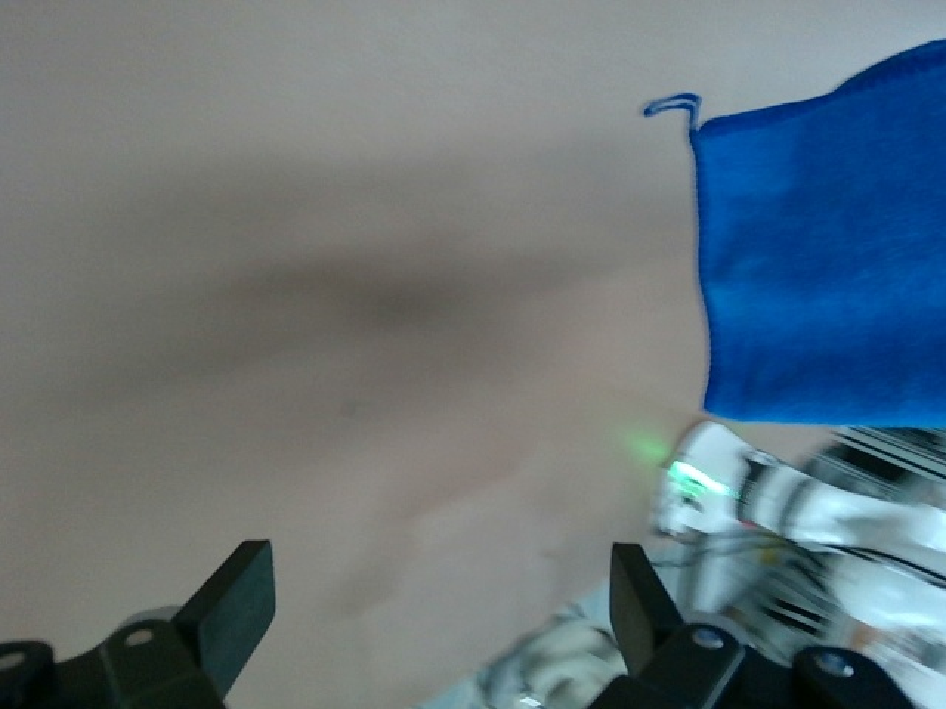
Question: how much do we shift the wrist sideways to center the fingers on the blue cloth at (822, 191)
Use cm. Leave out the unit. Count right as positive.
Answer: 16.7

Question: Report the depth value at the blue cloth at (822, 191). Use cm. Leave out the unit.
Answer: 25.8

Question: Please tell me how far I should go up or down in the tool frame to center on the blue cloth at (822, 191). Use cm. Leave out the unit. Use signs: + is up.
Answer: 13.1

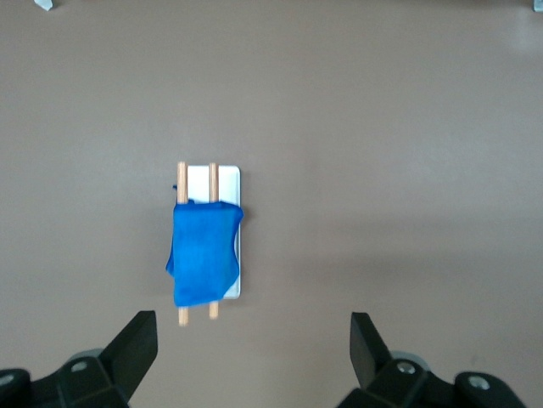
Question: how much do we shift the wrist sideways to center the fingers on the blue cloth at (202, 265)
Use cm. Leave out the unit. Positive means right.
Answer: -9.9

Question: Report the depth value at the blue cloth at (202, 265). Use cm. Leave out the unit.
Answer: 49.7

